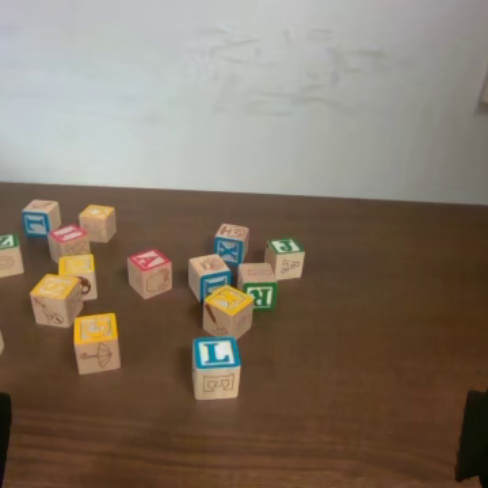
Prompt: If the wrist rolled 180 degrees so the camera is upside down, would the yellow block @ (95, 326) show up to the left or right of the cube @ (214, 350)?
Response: right

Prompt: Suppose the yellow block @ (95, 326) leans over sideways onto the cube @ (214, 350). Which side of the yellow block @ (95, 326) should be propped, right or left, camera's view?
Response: right

